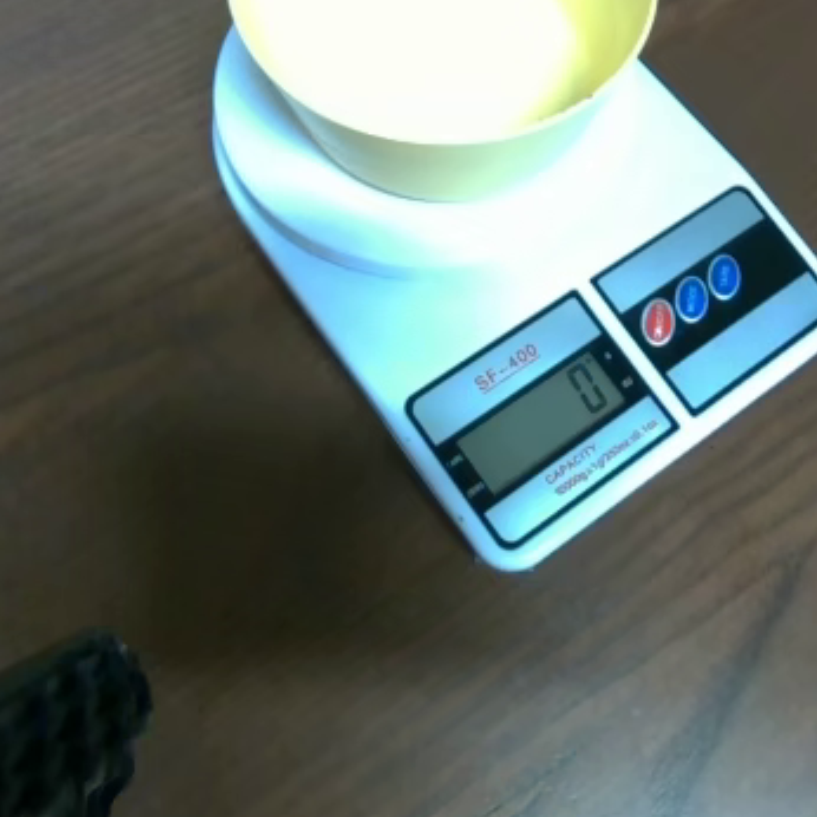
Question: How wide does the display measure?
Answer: 20 mm

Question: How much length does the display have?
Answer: 50 mm

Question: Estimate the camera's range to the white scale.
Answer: 244 mm

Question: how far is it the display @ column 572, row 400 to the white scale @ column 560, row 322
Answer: 26 mm

